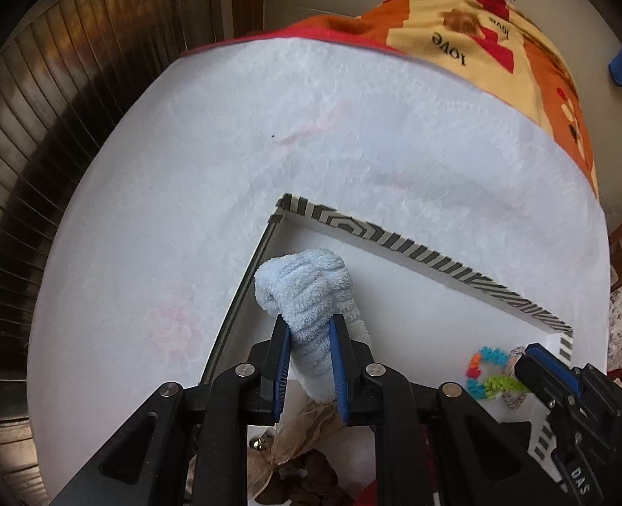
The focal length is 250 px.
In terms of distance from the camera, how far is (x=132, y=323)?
14.3cm

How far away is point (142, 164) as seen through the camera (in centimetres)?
18.1

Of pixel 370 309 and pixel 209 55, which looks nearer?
pixel 370 309

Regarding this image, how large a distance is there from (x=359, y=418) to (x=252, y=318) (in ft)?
0.342

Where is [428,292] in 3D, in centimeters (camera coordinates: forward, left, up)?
(17.7, -9.1, -3.0)

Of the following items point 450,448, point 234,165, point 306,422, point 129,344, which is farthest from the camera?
point 234,165

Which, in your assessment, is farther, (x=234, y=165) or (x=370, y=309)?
(x=234, y=165)

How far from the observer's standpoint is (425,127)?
197mm

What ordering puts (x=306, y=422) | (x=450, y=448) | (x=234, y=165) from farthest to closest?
(x=234, y=165) → (x=306, y=422) → (x=450, y=448)

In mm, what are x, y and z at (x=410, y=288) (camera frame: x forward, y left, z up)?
(176, -74, -27)

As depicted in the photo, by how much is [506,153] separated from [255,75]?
0.895 ft

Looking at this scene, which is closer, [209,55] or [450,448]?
[450,448]

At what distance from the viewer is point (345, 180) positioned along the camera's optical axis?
19.9 centimetres

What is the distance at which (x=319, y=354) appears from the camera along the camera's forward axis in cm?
11.1

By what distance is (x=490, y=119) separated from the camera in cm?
19.2

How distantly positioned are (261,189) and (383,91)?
0.149 metres

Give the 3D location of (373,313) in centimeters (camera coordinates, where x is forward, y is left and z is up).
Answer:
(16.7, -4.3, -4.2)

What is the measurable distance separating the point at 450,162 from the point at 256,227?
0.602 ft

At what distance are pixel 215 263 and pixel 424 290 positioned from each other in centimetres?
15.6

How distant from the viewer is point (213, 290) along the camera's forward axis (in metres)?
0.161

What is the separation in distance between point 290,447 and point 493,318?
197mm

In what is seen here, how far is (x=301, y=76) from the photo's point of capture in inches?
7.69

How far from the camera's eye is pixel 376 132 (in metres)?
0.198
